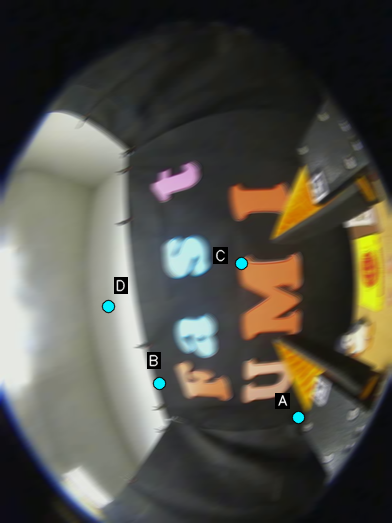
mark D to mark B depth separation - 25.5 inches.
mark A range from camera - 23.3 inches.
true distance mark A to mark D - 84.9 inches.
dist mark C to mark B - 40.6 inches.
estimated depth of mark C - 28.0 inches.
